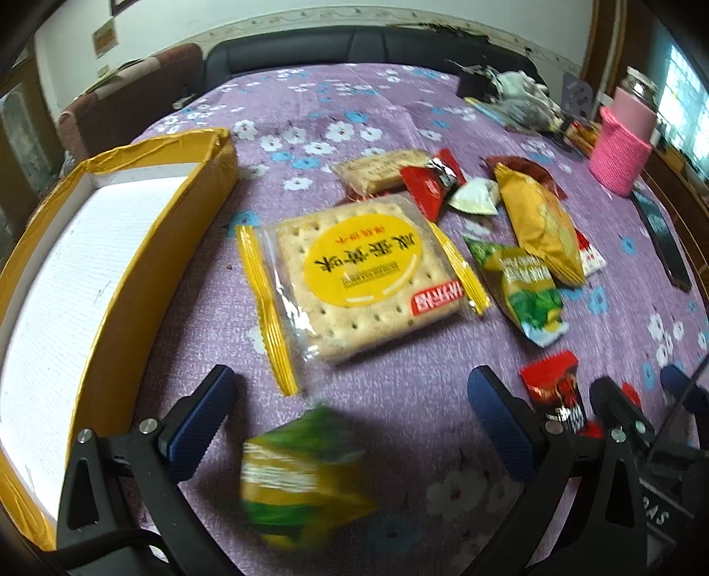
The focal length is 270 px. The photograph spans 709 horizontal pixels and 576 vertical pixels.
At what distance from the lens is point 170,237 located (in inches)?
4.61

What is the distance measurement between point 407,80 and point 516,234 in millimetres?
396

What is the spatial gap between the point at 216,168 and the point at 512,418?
201mm

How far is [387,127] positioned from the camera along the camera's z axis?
22.1cm

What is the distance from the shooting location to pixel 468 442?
0.09m

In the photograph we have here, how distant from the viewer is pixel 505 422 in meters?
0.07

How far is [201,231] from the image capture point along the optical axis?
149 mm

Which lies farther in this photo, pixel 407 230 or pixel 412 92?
pixel 412 92

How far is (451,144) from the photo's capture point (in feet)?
0.72

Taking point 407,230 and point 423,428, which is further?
point 407,230

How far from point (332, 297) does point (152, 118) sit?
1513 mm

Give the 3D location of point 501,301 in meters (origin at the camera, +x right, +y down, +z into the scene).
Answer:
(0.071, 0.005, 0.116)

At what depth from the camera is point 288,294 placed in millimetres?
109

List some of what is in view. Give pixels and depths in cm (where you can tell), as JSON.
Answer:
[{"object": "gold packet", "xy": [541, 226], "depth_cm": 12.0}, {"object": "blurred green-and-yellow snack packet", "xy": [301, 479]}, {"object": "large cracker pack", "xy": [359, 270], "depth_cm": 11.4}, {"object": "yellow box", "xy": [146, 248], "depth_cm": 9.9}, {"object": "green garlic packet", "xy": [523, 288], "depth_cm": 10.5}]

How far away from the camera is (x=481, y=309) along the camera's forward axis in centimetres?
11.5

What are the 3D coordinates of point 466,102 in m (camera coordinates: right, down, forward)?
(0.177, -0.292, 0.318)

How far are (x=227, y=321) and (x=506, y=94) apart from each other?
50.2cm
